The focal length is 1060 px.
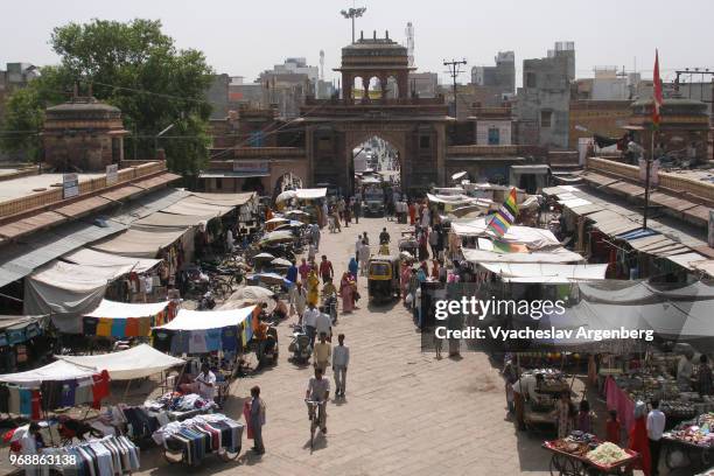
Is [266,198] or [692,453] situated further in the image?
[266,198]

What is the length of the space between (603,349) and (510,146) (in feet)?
109

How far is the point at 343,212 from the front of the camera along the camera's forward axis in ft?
130

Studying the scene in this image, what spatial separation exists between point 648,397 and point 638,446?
3.64 ft

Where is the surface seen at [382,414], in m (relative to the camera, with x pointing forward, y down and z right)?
(14.77, 2.45, 0.35)

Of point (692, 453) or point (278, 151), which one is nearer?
point (692, 453)

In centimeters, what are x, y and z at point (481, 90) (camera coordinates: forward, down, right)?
(7625, -1057, 890)

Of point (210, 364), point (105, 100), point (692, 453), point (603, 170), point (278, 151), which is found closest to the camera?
point (692, 453)

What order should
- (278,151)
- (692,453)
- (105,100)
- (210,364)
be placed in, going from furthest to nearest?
(278,151), (105,100), (210,364), (692,453)

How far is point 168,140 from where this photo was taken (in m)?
39.9

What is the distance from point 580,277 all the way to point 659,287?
2.65 meters

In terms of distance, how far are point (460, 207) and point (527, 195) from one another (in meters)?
8.95

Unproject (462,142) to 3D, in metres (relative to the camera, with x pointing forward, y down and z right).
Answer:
(51.91, -4.64, 5.15)

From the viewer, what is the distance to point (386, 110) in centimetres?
4666

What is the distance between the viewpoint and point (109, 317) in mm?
16125

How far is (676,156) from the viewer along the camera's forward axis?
97.1 feet

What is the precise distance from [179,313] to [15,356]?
2499mm

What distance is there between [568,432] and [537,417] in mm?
592

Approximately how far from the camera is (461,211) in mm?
29391

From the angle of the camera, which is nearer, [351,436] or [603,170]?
[351,436]

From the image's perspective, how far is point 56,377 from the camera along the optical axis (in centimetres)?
1307

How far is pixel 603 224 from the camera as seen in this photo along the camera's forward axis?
2339cm

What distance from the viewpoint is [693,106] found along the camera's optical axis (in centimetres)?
3008
